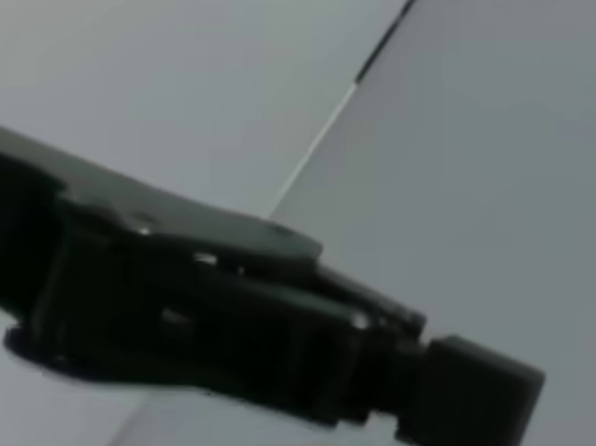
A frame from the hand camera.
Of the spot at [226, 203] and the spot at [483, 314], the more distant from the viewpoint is the spot at [226, 203].
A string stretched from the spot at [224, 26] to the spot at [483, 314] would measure 0.261 metres.
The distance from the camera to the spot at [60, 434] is 0.820 metres.
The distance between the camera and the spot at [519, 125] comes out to 0.740 metres.
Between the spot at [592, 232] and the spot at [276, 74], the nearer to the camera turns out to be the spot at [592, 232].
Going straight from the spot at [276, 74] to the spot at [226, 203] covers 0.091 metres.
